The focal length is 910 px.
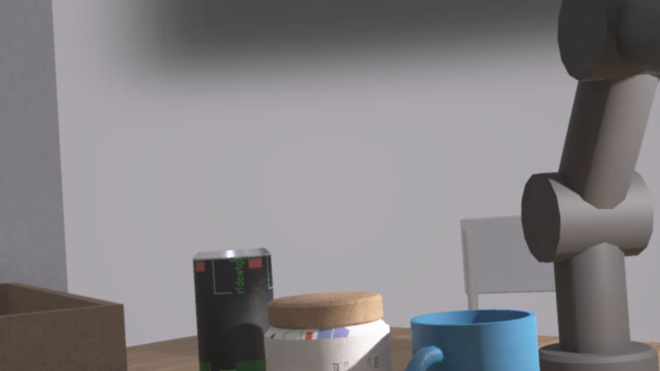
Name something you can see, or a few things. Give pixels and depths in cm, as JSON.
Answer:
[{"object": "jar", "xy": [328, 333], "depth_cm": 51.6}]

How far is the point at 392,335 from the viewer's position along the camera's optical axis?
112.4 cm

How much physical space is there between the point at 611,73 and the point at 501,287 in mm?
1895

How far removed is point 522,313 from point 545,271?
6.398 ft

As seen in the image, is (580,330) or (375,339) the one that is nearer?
(375,339)

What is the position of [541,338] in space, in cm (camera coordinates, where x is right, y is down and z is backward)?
(23.7, 17.1, -102.0)

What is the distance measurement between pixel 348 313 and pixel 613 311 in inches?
10.62

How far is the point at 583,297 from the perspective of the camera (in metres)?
0.695

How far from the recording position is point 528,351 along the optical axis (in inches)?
19.79

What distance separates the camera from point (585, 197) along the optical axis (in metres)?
0.684

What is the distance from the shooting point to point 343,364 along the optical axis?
51.4 centimetres

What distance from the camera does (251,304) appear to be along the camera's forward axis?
0.597 meters

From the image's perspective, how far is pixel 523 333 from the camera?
50.0cm

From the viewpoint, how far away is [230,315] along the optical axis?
0.593 metres

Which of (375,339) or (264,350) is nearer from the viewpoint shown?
(375,339)

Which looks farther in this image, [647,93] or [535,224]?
[535,224]

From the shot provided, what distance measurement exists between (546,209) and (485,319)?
0.565ft

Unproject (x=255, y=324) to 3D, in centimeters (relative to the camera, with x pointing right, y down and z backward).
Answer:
(-4.9, 9.1, -59.7)
